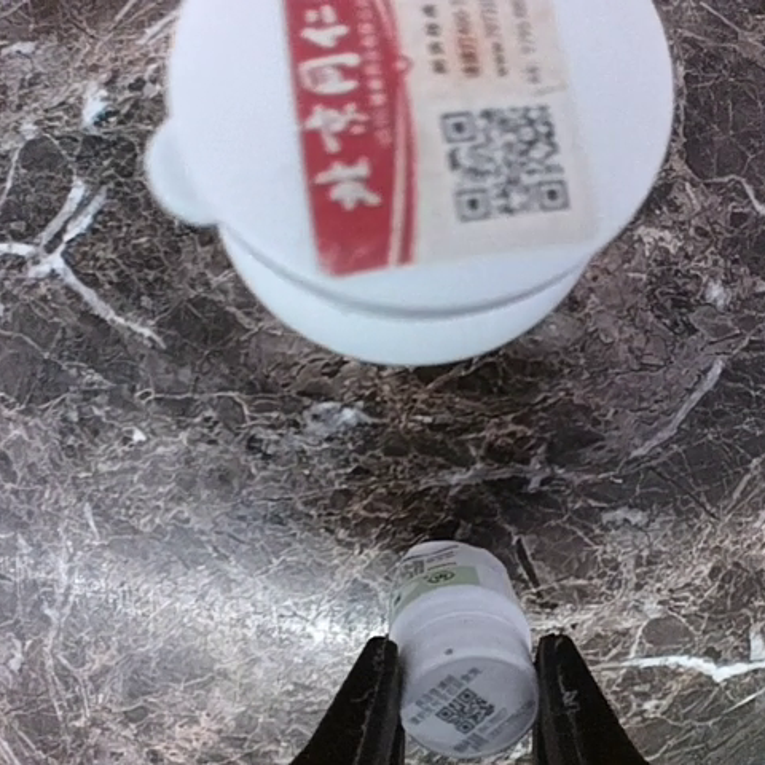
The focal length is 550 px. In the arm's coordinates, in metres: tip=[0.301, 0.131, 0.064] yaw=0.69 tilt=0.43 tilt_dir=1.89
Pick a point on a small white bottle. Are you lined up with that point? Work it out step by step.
Small white bottle: pixel (458, 622)
Going straight down, the gripper lands at: (468, 661)
Error right in the image ~ -0.002 m
Error up in the image ~ 0.011 m
Image right, in the arm's axes = (cos(yaw), sin(yaw)) = (cos(0.69), sin(0.69)) = (0.771, 0.637)
Image up, in the arm's axes = (-sin(yaw), cos(yaw)) = (-0.637, 0.771)
Move = error right * image right + error up * image up = -0.002 * (0.771, 0.637) + 0.011 * (-0.637, 0.771) = (-0.009, 0.007) m
Target = tip + move = (0.301, 0.131) + (-0.009, 0.007) = (0.292, 0.138) m
Length of the move = sqrt((-0.009)**2 + 0.007**2) = 0.011 m
Lined up (within 0.02 m)? 0.011 < 0.02, so yes
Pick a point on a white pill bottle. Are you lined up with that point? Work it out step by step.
White pill bottle: pixel (411, 171)
Going straight down, the gripper lands at: (468, 661)
Error right in the image ~ -0.013 m
Error up in the image ~ 0.069 m
Image right, in the arm's axes = (cos(yaw), sin(yaw)) = (cos(0.69), sin(0.69)) = (0.771, 0.637)
Image up, in the arm's axes = (-sin(yaw), cos(yaw)) = (-0.637, 0.771)
Move = error right * image right + error up * image up = -0.013 * (0.771, 0.637) + 0.069 * (-0.637, 0.771) = (-0.054, 0.045) m
Target = tip + move = (0.301, 0.131) + (-0.054, 0.045) = (0.247, 0.176) m
Length of the move = sqrt((-0.054)**2 + 0.045**2) = 0.070 m
Lined up (within 0.02 m)? 0.070 >= 0.02, so no
